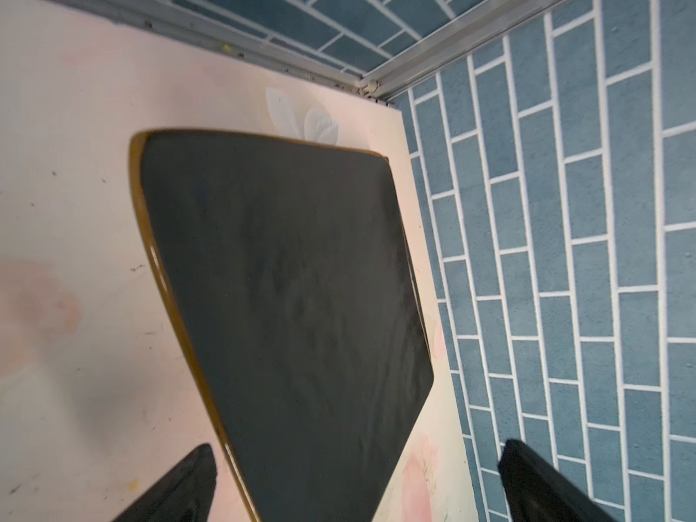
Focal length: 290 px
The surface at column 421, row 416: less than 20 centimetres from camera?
Nope

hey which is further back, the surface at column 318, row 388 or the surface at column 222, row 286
surface at column 318, row 388

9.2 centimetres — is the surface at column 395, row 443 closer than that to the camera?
Nope

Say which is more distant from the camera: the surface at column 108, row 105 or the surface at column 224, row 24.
surface at column 224, row 24

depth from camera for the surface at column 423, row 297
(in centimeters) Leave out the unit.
40.6

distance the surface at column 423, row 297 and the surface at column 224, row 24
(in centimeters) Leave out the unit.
34.5

